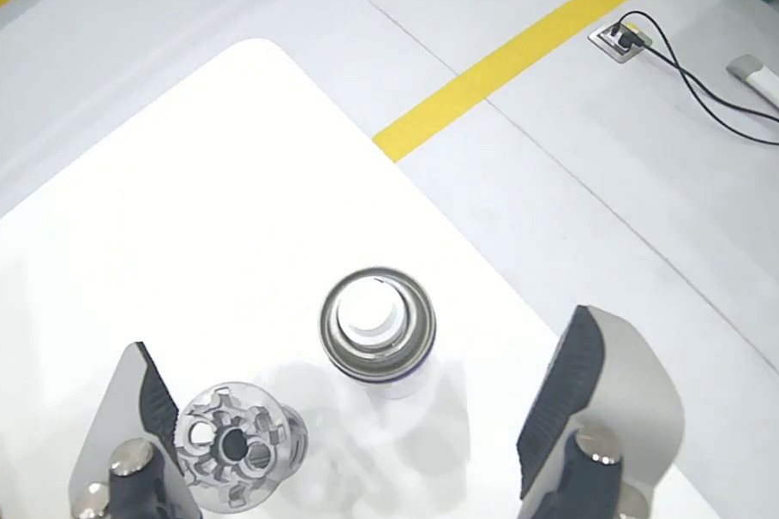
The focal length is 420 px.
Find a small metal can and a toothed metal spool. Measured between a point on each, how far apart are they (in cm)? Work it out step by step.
Small metal can: pixel (378, 331), depth ≈ 14.0 cm
Toothed metal spool: pixel (239, 446), depth ≈ 18.7 cm
Offset in the image plane ≈ 8.2 cm
Depth offset = 18.7 − 14.0 = 4.7 cm
Straight-line distance = √(offset in the image plane² + depth offset²) = √(8.2² + 4.7²) = 9.5 cm
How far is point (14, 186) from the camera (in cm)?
114.3
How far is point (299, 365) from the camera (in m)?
0.247
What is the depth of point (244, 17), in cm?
122.0
